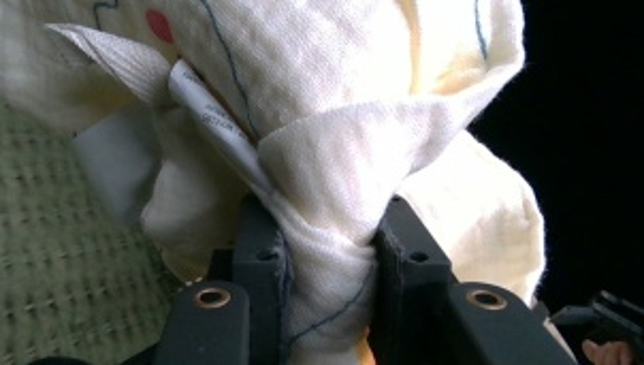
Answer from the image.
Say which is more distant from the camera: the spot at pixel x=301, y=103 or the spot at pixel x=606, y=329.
spot at pixel x=606, y=329
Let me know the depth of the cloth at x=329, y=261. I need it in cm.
8.3
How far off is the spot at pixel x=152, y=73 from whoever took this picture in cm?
9.2
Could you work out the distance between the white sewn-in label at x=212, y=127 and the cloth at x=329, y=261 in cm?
3.3
